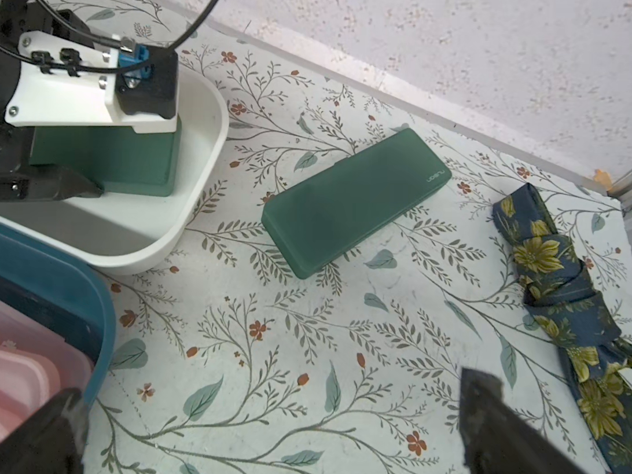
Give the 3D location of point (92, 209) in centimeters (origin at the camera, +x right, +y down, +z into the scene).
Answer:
(-18.7, -2.2, 30.4)

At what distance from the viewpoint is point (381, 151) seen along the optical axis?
39.9cm

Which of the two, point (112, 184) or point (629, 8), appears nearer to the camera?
point (112, 184)

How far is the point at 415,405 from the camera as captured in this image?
326 millimetres

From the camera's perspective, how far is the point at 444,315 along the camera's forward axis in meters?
0.369

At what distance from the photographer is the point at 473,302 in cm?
38.4

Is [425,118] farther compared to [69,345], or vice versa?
[425,118]

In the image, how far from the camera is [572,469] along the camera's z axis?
78mm

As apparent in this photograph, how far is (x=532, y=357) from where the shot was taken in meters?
0.377

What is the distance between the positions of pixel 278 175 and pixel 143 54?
0.194 m

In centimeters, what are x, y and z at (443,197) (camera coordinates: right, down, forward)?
(13.3, -4.3, 43.2)

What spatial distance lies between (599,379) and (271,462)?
0.295 m

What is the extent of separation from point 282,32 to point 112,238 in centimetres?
33.0

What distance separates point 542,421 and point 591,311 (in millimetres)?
93

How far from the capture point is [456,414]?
33.3cm

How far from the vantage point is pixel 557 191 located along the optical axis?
489 millimetres

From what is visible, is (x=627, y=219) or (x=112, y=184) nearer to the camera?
(x=112, y=184)

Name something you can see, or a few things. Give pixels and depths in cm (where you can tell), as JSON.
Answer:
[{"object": "white bin", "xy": [204, 188]}, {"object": "floral tablecloth", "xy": [264, 333], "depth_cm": 31.0}, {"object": "dark blue floral necktie", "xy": [565, 283], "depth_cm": 36.8}]
